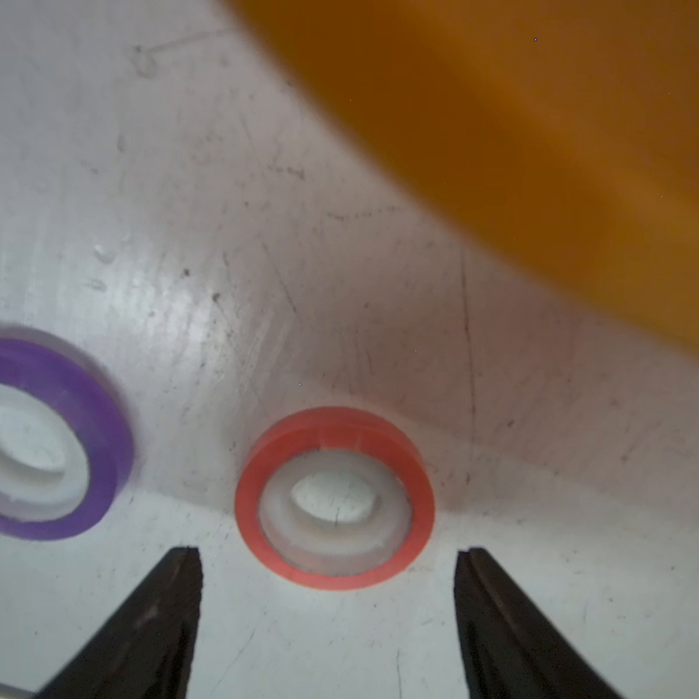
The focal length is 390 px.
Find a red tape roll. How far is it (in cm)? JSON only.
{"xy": [321, 428], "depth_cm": 9.6}
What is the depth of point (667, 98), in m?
0.072
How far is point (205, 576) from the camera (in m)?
0.121
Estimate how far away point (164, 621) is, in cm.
8.0
